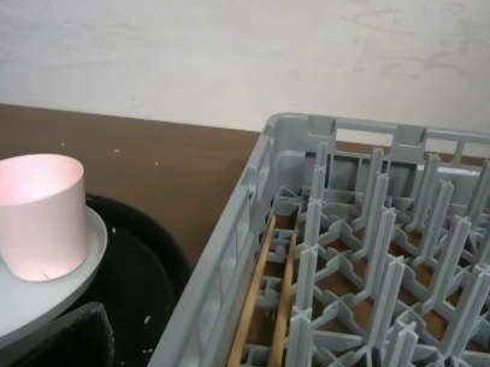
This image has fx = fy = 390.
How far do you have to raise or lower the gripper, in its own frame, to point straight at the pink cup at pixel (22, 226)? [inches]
2.8 in down

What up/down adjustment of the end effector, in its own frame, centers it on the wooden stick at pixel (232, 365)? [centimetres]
13.8 cm down

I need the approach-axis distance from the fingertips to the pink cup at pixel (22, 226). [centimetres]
16.3 cm

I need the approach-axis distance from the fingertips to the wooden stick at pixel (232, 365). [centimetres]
10.5 cm

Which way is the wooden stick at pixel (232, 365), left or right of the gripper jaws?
left

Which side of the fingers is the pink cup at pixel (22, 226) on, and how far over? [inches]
7.6 in left

